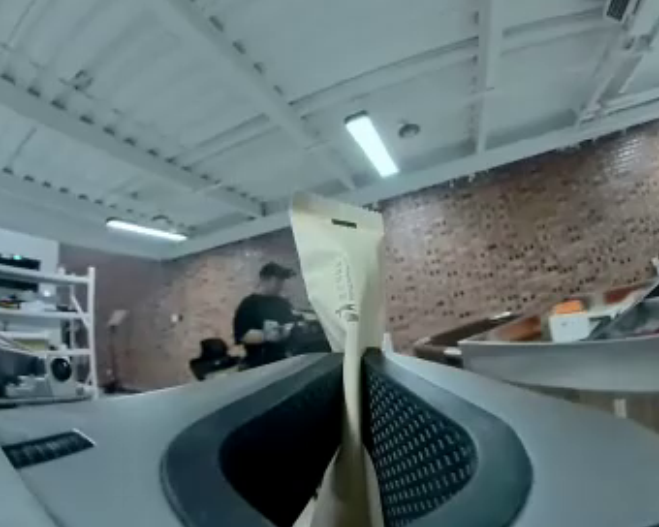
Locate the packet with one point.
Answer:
(338, 287)

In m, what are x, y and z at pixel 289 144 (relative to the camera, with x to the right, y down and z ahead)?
(-0.533, -1.531, 3.566)

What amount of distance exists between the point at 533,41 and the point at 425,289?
343.4 centimetres

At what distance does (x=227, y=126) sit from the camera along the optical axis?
2.988 metres

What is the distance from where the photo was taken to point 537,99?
3.013 m

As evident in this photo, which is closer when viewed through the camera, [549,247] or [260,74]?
[260,74]

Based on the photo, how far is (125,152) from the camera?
2.835 m

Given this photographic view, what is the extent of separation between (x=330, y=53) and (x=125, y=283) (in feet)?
24.981

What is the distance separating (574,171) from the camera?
3365mm

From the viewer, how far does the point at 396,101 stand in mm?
2959

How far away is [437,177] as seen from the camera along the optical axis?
13.600 ft

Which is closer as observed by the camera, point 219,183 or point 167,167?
point 167,167

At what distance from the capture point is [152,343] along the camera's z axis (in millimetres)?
6378

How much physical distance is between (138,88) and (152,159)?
47.17 inches

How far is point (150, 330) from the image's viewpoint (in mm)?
6439

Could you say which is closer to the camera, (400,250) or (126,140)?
(126,140)

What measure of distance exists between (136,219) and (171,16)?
467.2 centimetres

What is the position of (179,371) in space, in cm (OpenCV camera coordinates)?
(-318.1, 238.0, 594.8)
